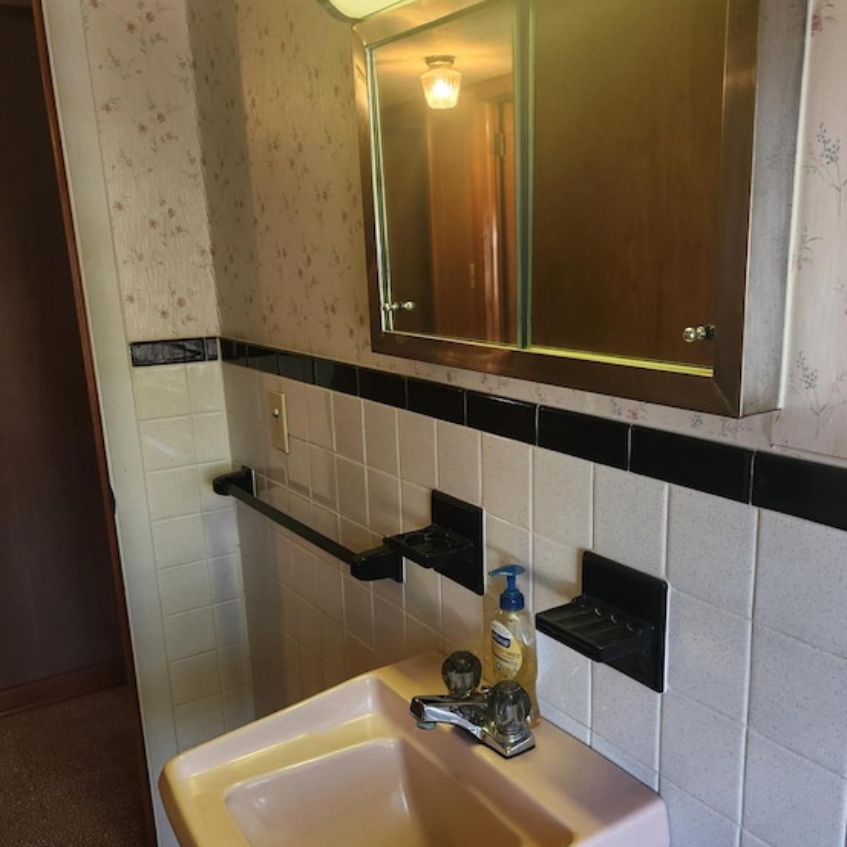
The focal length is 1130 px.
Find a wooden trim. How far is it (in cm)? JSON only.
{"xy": [88, 371], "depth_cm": 195.8}
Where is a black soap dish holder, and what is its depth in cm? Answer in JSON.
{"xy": [614, 619], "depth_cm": 118.9}
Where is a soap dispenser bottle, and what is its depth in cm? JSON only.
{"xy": [513, 639], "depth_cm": 131.7}
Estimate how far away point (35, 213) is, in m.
2.686
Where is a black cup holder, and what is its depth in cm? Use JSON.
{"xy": [448, 542], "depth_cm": 143.3}
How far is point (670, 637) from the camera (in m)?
1.155
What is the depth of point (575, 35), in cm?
113.4
